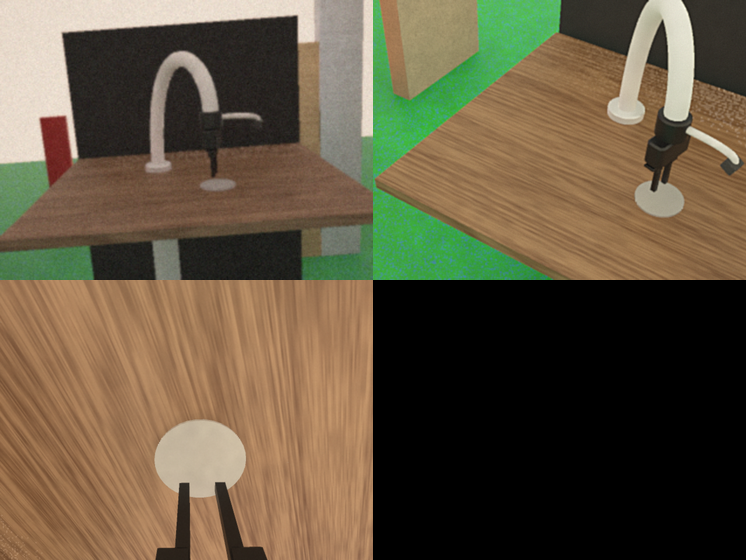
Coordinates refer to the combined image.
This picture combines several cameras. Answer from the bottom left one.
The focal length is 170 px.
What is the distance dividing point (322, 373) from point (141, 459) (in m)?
0.20

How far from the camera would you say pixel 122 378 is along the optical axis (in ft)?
0.53

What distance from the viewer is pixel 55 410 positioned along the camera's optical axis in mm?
176

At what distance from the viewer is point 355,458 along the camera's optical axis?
0.624 feet

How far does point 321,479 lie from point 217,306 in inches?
8.69

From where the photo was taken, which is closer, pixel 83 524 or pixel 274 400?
pixel 274 400

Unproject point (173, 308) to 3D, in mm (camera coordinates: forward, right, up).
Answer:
(141, -11, 92)

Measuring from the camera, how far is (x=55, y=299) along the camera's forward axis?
0.14 m

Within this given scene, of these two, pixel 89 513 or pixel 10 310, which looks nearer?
pixel 10 310

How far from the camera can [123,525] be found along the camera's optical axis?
0.776 ft

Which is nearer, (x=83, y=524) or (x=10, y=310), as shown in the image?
(x=10, y=310)

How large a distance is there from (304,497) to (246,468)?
0.09 meters

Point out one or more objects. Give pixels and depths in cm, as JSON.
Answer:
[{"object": "coaster", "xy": [199, 457], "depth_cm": 18.9}]

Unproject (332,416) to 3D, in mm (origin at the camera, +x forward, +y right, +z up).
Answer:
(173, 148, 4)

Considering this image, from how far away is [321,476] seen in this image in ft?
0.66

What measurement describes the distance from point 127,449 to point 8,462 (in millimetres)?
145

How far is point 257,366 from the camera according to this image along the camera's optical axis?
0.514ft

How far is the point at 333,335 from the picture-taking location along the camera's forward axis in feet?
0.48
